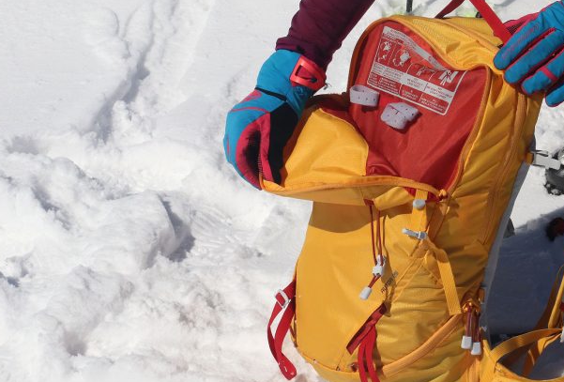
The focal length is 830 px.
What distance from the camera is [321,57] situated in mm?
1980

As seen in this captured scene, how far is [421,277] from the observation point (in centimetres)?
166

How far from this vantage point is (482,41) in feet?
5.40

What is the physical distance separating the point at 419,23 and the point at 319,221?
0.47 meters

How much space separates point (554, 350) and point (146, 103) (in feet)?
5.99

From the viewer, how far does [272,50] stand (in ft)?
11.3

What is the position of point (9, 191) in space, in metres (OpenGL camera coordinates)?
(-0.82, 0.00, -2.55)

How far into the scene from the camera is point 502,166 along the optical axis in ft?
5.31

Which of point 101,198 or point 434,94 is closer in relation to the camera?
point 434,94

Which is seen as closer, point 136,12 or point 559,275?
point 559,275

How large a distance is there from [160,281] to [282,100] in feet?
2.23

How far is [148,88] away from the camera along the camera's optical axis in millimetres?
3309

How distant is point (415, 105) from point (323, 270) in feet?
1.35

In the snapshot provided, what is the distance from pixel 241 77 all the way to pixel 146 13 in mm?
699

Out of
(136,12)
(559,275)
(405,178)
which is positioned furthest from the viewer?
(136,12)

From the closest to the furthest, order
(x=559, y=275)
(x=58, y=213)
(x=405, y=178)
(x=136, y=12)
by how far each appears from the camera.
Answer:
(x=405, y=178)
(x=559, y=275)
(x=58, y=213)
(x=136, y=12)

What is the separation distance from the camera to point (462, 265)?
1690 mm

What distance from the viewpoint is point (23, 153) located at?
110 inches

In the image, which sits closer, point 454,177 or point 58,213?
point 454,177

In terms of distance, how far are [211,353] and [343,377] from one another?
1.34 ft

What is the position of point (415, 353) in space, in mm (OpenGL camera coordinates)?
(273, -333, -1699)

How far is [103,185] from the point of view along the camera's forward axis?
269 cm

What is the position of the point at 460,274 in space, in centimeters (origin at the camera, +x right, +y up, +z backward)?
(36, -17, -169)
